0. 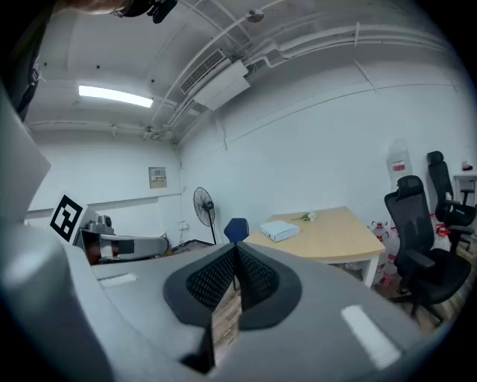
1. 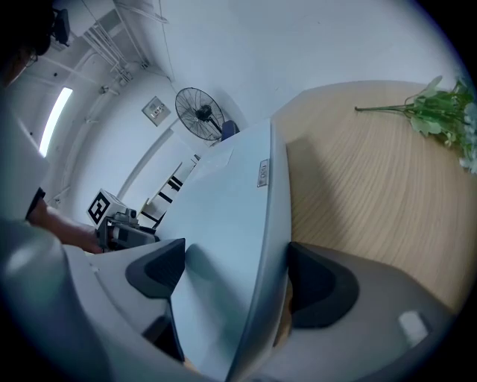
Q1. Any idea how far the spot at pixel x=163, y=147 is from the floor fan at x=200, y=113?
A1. 1.65 m

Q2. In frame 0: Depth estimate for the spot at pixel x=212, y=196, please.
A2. 2.38 m

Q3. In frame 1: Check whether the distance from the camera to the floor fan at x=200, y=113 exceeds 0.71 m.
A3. Yes

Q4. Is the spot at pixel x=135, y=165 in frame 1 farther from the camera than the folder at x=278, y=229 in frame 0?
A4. Yes

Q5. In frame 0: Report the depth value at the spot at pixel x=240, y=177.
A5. 1.95 m

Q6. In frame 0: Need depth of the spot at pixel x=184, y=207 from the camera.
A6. 3.10 m

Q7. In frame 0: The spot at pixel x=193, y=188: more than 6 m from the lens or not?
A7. No

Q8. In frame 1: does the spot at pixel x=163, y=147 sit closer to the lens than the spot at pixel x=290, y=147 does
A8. No

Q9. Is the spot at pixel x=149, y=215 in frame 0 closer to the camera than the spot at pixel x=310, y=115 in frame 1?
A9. No

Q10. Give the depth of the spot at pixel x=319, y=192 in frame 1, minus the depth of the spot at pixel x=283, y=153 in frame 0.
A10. -1.38 m

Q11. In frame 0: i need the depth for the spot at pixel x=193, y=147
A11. 2.67 m

